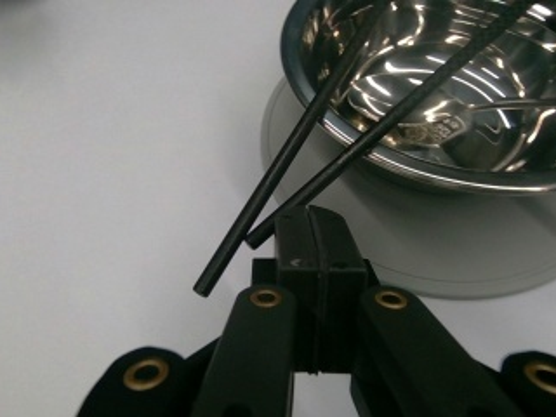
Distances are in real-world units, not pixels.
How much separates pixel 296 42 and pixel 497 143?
3.92 inches

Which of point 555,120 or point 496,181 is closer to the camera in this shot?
point 496,181

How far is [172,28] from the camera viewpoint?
0.234m

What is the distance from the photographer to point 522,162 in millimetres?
155

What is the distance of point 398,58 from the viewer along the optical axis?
18.8 cm

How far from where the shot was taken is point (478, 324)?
0.465 feet

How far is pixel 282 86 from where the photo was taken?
7.91 inches

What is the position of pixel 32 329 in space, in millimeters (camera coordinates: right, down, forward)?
(-97, 48, 145)

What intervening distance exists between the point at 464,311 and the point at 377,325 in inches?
3.84

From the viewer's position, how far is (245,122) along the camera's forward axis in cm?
19.4

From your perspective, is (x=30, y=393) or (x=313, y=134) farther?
(x=313, y=134)

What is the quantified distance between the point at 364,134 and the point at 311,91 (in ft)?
0.073

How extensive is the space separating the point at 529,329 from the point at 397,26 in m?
0.146

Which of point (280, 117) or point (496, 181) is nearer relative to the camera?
point (496, 181)

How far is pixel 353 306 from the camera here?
3.03 inches

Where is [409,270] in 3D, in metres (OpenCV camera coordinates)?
(0.051, 0.024, 0.149)

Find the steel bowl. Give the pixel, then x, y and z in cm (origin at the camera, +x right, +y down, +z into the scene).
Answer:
(509,178), at (6.7, -0.9, 11.1)

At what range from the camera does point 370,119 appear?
7.12 inches
